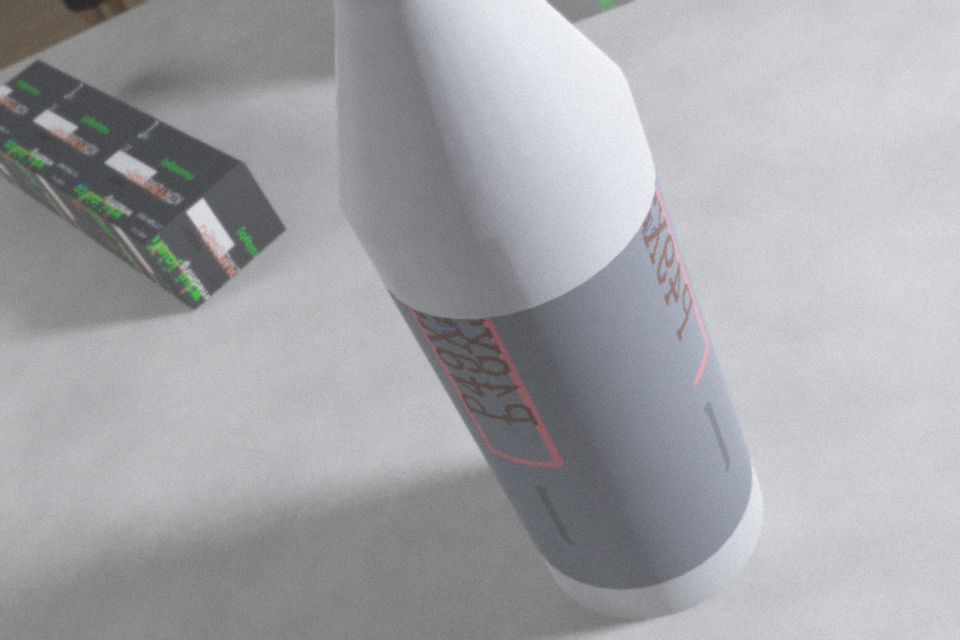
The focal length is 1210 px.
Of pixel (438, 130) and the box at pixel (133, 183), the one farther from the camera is the box at pixel (133, 183).
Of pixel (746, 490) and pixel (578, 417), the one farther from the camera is pixel (746, 490).
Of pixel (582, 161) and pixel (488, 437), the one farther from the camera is pixel (488, 437).
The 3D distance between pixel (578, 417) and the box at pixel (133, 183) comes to 0.28m.
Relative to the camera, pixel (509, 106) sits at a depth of 0.21m.
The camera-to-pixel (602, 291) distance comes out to 0.23m.
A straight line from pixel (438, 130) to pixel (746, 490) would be 0.14m long.
